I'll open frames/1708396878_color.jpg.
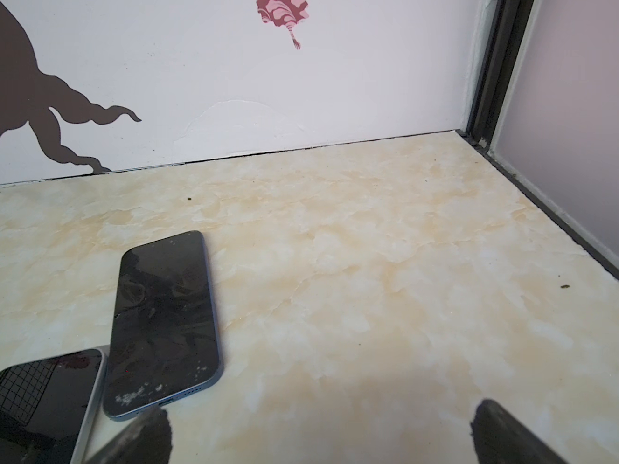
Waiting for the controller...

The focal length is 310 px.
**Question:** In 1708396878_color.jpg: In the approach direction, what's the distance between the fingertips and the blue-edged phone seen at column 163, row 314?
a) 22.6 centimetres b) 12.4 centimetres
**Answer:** b)

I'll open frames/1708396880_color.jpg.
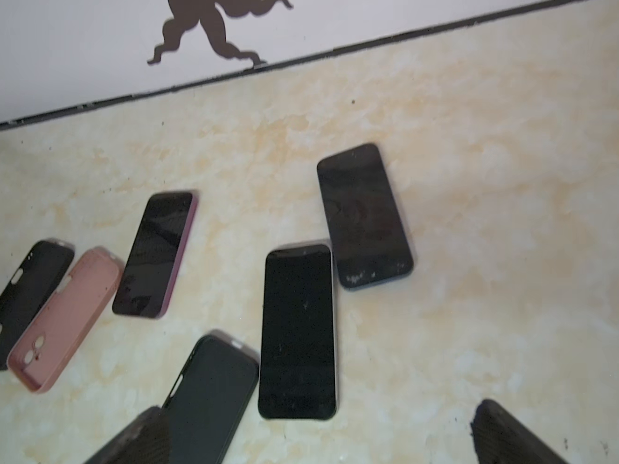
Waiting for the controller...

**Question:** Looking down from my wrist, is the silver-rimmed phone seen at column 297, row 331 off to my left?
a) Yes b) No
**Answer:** a)

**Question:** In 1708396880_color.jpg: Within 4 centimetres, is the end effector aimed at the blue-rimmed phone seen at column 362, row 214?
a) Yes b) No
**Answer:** b)

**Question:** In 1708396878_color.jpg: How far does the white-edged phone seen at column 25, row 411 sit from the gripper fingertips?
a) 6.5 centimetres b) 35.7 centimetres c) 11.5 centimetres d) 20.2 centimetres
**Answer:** d)

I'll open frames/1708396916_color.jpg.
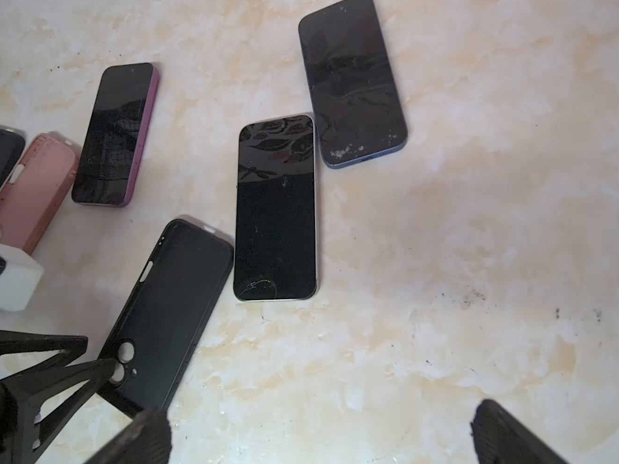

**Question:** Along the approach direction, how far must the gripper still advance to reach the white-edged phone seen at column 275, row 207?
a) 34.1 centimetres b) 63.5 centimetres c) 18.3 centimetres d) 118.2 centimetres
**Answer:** c)

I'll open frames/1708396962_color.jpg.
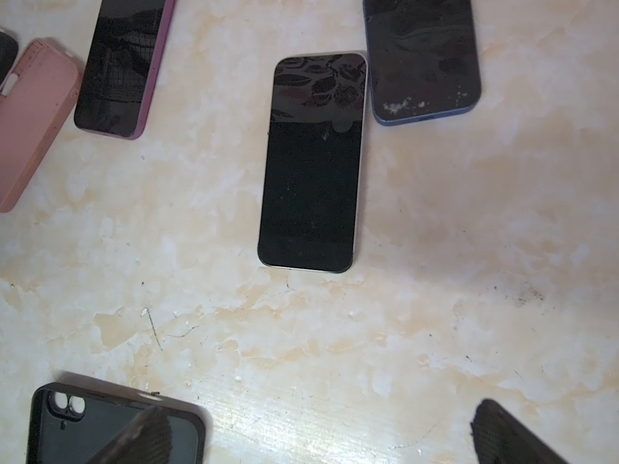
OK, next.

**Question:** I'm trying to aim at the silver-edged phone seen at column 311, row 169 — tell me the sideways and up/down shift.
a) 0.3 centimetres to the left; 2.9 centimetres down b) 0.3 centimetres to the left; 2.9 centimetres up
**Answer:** b)

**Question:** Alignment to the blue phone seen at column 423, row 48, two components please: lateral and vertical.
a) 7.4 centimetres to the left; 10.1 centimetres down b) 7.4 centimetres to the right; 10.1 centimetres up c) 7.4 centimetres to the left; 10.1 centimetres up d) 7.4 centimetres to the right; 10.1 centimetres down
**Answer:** b)

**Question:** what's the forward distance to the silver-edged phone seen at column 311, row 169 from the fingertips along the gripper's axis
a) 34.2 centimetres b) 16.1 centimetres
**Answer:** b)

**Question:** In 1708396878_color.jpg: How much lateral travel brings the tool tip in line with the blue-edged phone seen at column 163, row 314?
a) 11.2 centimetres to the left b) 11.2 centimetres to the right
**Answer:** a)

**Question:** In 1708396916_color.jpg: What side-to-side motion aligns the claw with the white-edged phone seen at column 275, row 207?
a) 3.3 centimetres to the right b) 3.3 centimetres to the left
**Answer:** b)

